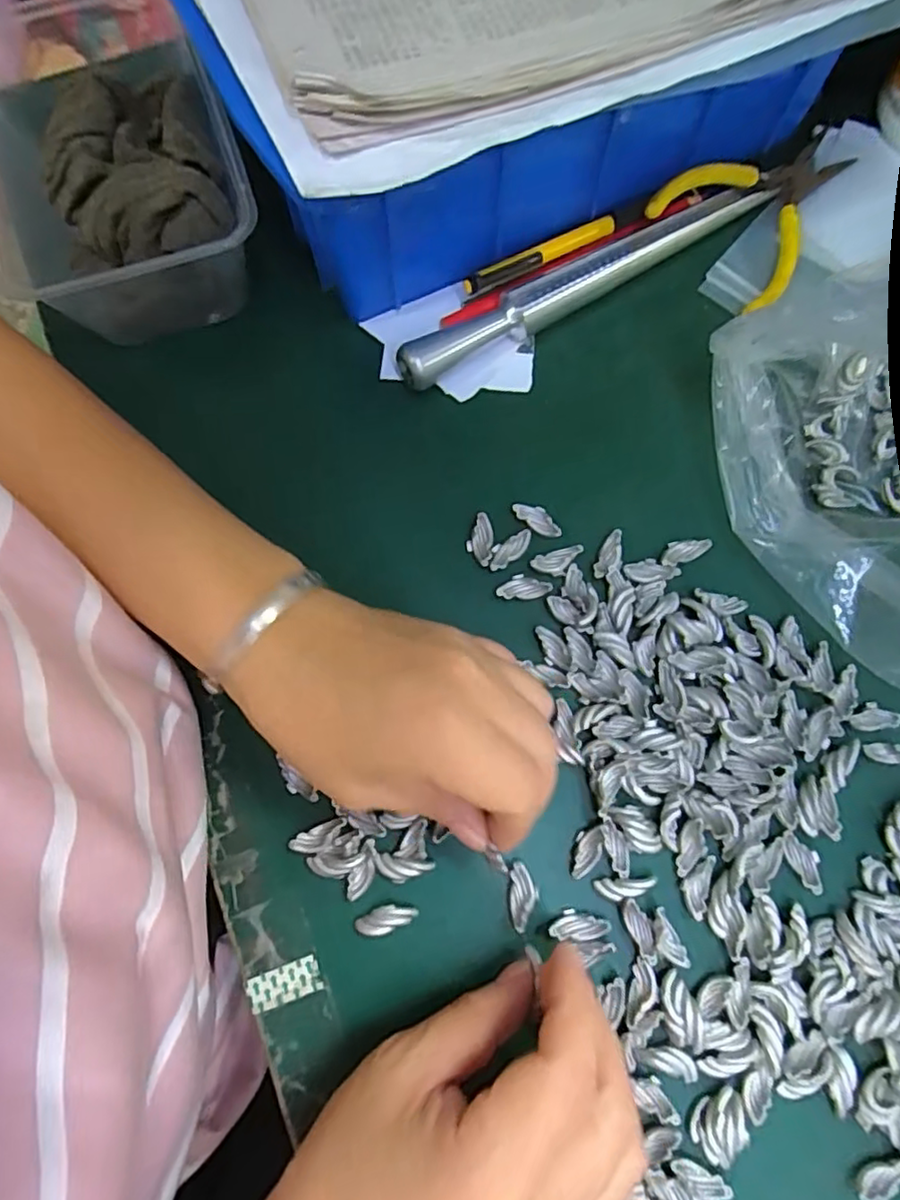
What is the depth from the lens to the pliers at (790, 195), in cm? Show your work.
Edge pixels: (645, 215), (854, 161)
Physical size parallel to the image plane: about 11.0 cm
Size in the image = sqrt((854 - 645)^2 + (215 - 161)^2) = 216 px
Focal length: about 630 px
Depth = focal length * physical size / size in the image = 630 * 11.0 / 216 = 32.1 cm
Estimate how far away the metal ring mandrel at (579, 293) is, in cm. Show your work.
Edge pixels: (399, 374), (769, 191)
Physical size parallel to the image plane: about 20.6 cm
Size in the image = sqrt((769 - 399)^2 + (374 - 191)^2) = 413 px
Depth = focal length * physical size / size in the image = 630 * 20.6 / 413 = 31.4 cm
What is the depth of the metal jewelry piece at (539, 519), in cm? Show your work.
Edge pixels: (515, 503), (558, 538)
Physical size parallel to the image plane: about 2.5 cm
Size in the image = sqrt((558 - 515)^2 + (538 - 503)^2) = 55 px
Depth = focal length * physical size / size in the image = 630 * 2.5 / 55 = 28.6 cm
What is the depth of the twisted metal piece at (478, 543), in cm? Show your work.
Edge pixels: (479, 512), (486, 567)
Physical size parallel to the image plane: about 2.5 cm
Size in the image = sqrt((486 - 479)^2 + (567 - 512)^2) = 55 px
Depth = focal length * physical size / size in the image = 630 * 2.5 / 55 = 28.6 cm
